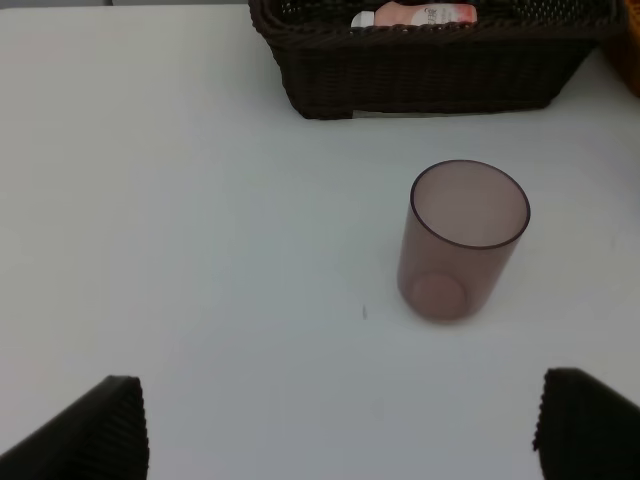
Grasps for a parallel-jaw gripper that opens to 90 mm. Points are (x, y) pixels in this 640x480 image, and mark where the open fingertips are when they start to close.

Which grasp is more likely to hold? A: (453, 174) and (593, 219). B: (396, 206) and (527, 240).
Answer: B

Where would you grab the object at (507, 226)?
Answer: [[388, 209], [533, 256]]

